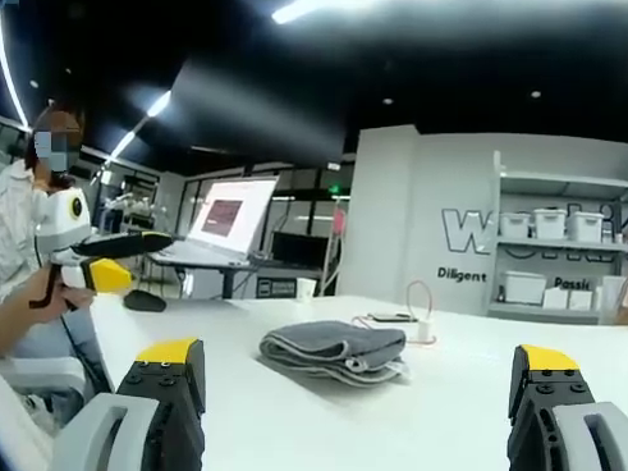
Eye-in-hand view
Which is nearer in depth, the towel at pixel (x=335, y=351) or point (x=404, y=126)?
(A) the towel at pixel (x=335, y=351)
(B) point (x=404, y=126)
A
Measure how far the towel at pixel (x=335, y=351) and point (x=470, y=260) are from each other.
(A) 2.62m
(B) 5.61m
A
What's the depth of point (x=339, y=399) in this frame?
(A) 0.30m
(B) 0.45m
A
What's the distance to point (x=470, y=260) from the camera position?
(A) 3.82m
(B) 2.43m
B
the depth at point (x=417, y=233)?
(A) 0.72m
(B) 2.82m
(C) 1.43m
(D) 5.55m
B
What distance is point (x=512, y=234) from the camera at?
(A) 2.92m
(B) 1.84m
B
